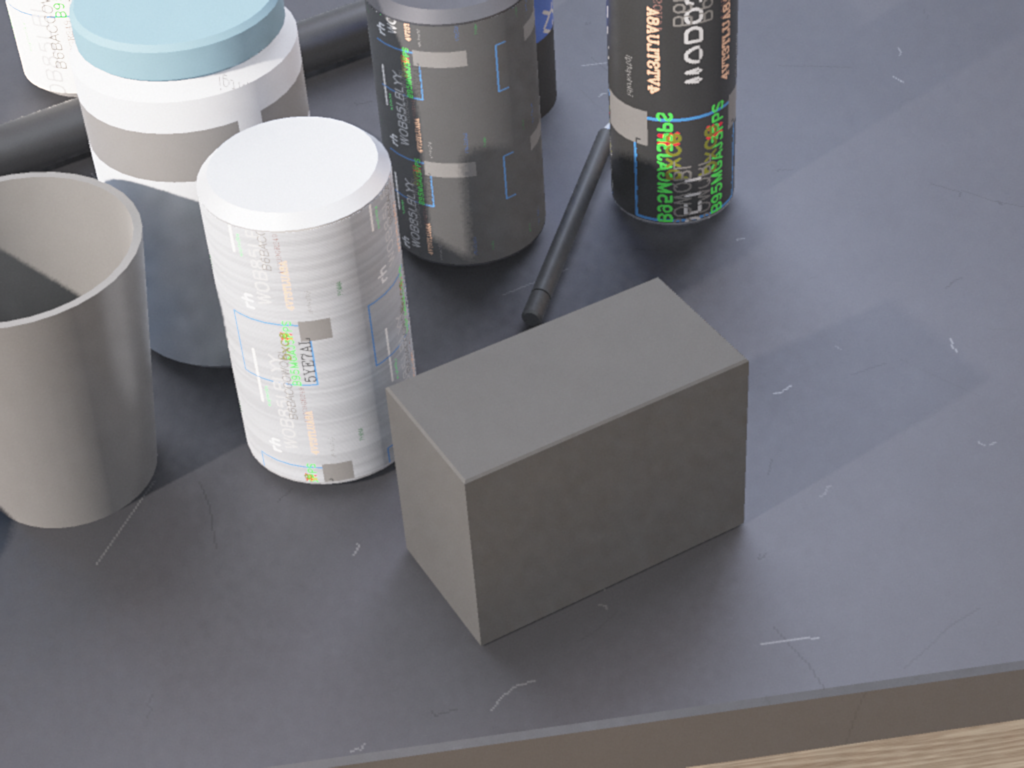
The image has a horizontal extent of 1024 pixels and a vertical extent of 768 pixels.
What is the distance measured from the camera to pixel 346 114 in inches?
34.84

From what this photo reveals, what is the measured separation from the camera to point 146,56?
653 millimetres

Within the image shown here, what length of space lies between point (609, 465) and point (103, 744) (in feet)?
0.61

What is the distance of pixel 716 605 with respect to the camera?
2.086ft

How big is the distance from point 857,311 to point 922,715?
0.628 ft

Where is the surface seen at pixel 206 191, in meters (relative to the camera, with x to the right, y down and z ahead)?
(-0.102, -0.064, 0.628)

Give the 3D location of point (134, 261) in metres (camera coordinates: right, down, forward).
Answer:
(-0.127, -0.041, 0.633)

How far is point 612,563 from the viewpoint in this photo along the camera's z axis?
0.64 m

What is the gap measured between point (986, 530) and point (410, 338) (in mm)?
215

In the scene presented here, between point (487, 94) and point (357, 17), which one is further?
point (357, 17)

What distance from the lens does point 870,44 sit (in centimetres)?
90.5

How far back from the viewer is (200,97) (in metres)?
0.66

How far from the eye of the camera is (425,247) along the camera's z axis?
78.2 cm

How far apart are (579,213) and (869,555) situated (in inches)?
8.74

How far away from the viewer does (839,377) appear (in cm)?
72.1

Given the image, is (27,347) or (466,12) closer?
(27,347)

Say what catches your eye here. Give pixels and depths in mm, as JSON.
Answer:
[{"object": "pen", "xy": [567, 230], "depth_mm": 790}, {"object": "can", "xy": [310, 293], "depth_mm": 630}]

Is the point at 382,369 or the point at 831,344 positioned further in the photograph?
the point at 831,344
